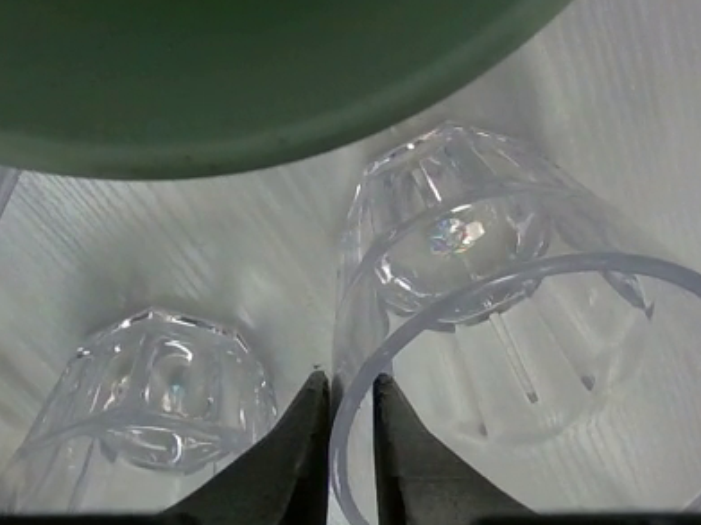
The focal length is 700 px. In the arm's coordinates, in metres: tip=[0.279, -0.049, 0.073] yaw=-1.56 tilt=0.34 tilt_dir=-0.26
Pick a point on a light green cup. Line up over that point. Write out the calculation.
Light green cup: pixel (69, 17)
Where the gripper would land: (329, 247)
Gap right in the image ≈ -0.031 m
Gap up in the image ≈ 0.082 m
Image right, in the arm's axes = (cos(yaw), sin(yaw)) = (cos(-1.56), sin(-1.56)) = (0.011, -1.000)
Image up, in the arm's axes = (-sin(yaw), cos(yaw)) = (1.000, 0.011)
Move = gap right × image right + gap up × image up = -0.031 × (0.011, -1.000) + 0.082 × (1.000, 0.011) = (0.082, 0.032) m
Target = tip + move = (0.279, -0.049) + (0.082, 0.032) = (0.361, -0.017) m
Length of the move = √(0.082² + 0.032²) = 0.088 m
Lined up before moving (within 0.02 m)? 0.088 ≥ 0.02, so no
